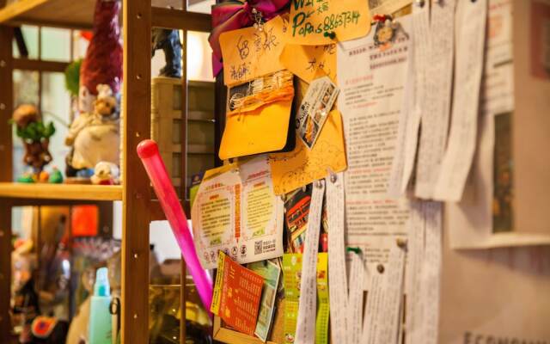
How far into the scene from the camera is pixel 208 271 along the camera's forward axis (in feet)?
3.89

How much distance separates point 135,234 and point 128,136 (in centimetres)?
16

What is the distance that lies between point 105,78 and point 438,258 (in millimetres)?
900

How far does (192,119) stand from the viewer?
1.19m

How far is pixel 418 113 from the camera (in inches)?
29.3

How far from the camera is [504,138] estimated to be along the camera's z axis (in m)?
0.67

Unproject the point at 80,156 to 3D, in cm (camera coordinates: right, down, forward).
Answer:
(-39, -3, 138)

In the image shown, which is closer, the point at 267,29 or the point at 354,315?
the point at 354,315

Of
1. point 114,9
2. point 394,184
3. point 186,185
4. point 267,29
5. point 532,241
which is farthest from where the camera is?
point 114,9

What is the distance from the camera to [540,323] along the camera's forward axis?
0.64m

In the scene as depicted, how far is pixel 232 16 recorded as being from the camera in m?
1.06

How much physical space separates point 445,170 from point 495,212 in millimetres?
68

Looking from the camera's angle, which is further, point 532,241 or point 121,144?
point 121,144

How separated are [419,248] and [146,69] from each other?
0.56 meters

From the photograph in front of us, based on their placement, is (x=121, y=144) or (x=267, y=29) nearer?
(x=267, y=29)

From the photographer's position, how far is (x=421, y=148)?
74 cm

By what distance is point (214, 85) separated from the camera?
119cm

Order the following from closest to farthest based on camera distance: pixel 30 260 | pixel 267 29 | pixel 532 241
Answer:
pixel 532 241 < pixel 267 29 < pixel 30 260

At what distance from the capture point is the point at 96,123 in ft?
4.49

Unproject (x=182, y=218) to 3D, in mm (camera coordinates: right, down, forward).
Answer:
(-146, 73, 1075)

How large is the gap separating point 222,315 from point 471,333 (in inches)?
18.3

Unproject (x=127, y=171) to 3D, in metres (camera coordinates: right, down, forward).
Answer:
(-0.23, 0.00, 1.08)

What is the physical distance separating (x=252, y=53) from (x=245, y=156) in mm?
155
